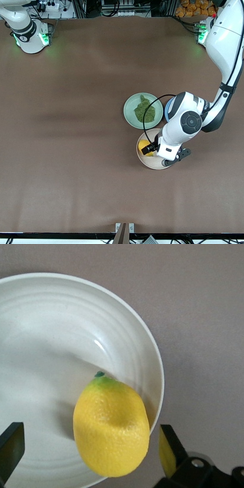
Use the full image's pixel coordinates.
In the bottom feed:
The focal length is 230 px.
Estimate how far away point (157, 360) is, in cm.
19.5
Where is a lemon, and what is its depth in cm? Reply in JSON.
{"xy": [111, 426], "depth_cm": 16.4}
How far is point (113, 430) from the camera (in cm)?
16.3
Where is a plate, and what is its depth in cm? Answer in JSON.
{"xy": [4, 352], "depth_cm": 18.8}
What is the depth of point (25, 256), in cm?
18.2
